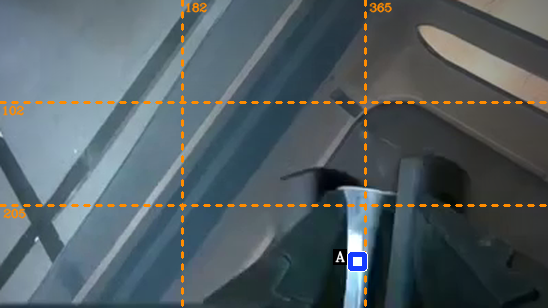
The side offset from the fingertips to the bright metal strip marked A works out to 6 mm to the left.
